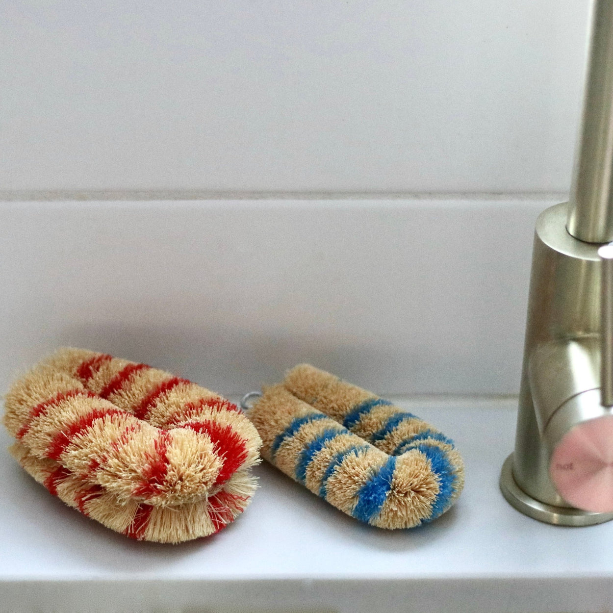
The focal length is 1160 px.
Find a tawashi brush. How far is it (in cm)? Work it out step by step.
Pixel: (358, 449)
Edges: (259, 399), (453, 500)
Apparent span = √((453 - 259)² + (500 - 399)²) = 219 px
Actual span ≈ 11.0 cm
Depth = focal length × actual span / apparent span = 1160 × 11.0 / 219 = 58.3 cm
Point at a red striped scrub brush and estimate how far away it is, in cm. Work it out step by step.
Pixel: (132, 446)
Edges: (7, 395), (252, 494)
Apparent span = √((252 - 7)² + (494 - 395)²) = 264 px
Actual span ≈ 12.8 cm
Depth = focal length × actual span / apparent span = 1160 × 12.8 / 264 = 56.2 cm
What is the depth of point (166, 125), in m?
0.599
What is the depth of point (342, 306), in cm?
64.5
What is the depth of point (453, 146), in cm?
60.0
